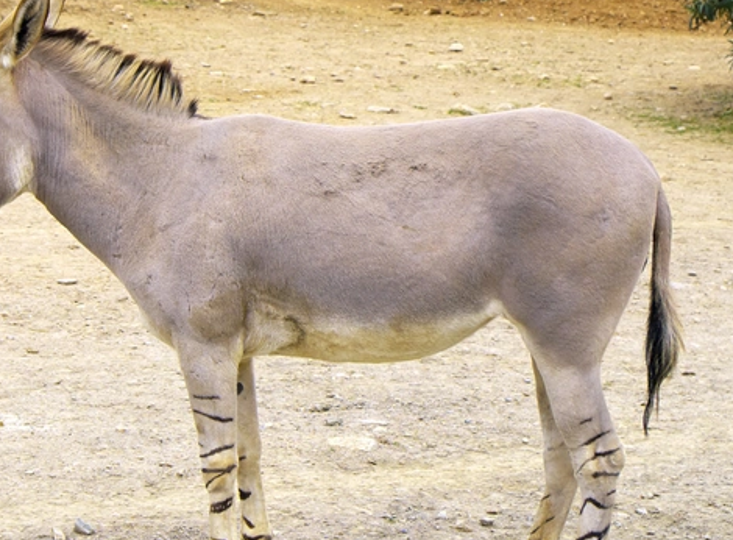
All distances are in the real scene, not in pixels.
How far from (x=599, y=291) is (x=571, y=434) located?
48 centimetres

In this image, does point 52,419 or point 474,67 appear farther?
point 474,67

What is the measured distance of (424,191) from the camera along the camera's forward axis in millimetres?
4462

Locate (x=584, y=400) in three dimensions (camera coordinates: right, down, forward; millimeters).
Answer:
(702, 421, 4349)

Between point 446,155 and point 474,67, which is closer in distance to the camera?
point 446,155

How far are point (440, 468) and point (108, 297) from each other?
3.06 m

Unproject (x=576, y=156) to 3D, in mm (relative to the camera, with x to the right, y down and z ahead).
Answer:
(686, -371, 4395)

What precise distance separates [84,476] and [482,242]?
7.81 ft

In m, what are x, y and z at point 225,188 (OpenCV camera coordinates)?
(-0.49, -0.28, 4.57)

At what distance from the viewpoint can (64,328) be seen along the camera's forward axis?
772 centimetres

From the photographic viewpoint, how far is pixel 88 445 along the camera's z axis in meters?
6.13

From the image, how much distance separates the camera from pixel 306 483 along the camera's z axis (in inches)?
230

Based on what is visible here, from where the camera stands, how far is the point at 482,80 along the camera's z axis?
1509 cm

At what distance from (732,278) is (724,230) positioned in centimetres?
120

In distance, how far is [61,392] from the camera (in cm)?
676

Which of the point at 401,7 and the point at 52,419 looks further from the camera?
the point at 401,7

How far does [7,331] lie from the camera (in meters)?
7.62

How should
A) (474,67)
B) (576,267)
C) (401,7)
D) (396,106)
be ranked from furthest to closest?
1. (401,7)
2. (474,67)
3. (396,106)
4. (576,267)

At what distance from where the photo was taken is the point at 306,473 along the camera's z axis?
5945 millimetres

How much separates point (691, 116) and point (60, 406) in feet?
30.2

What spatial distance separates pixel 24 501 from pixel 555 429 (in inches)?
89.9

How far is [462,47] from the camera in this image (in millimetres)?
16947

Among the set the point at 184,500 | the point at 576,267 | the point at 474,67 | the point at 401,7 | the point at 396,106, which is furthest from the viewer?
the point at 401,7
